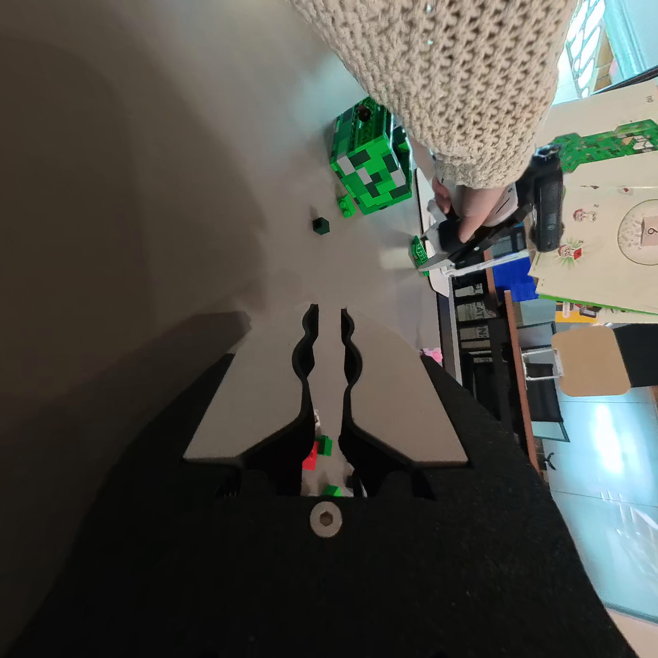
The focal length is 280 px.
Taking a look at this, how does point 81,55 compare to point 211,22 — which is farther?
point 211,22

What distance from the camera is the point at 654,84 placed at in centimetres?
42.7

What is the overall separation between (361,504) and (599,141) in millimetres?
646

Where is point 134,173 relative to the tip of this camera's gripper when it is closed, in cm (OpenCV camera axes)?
(-7.4, -4.9, -3.8)

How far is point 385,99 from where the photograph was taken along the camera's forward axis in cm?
11.8

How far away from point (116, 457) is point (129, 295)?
0.054 meters

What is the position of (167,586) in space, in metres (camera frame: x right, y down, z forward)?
(-0.024, 0.039, 0.042)

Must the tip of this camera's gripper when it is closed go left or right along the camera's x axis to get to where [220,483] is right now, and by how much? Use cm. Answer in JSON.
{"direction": "left", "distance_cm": 2.3}

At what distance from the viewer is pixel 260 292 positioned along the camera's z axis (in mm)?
151

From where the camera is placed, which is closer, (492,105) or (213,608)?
(213,608)

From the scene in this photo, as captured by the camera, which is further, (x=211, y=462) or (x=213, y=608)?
(x=211, y=462)

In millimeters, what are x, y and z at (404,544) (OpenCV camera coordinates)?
(13, 36, 46)

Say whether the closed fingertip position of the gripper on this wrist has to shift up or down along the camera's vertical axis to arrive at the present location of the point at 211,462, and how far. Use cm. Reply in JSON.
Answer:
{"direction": "down", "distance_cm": 4.0}

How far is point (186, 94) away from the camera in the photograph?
0.127 m

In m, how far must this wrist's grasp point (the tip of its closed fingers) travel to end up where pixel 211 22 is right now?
0.163

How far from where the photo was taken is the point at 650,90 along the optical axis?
42.8 cm

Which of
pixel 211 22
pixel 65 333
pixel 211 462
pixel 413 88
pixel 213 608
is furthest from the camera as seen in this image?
pixel 211 22

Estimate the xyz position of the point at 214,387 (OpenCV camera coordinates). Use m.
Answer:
(-0.034, 0.017, 0.081)

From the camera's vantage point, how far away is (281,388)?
81 mm

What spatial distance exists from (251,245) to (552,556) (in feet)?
0.507

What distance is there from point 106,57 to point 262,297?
0.349ft

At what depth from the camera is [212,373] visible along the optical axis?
86mm

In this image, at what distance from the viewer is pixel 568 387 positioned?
1.334 metres

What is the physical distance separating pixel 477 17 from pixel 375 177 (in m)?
0.155

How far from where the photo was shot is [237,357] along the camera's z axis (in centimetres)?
9.2

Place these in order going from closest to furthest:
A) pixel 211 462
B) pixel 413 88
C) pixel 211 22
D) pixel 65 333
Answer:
pixel 211 462 < pixel 65 333 < pixel 413 88 < pixel 211 22

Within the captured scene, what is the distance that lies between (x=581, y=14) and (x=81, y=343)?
6697 millimetres
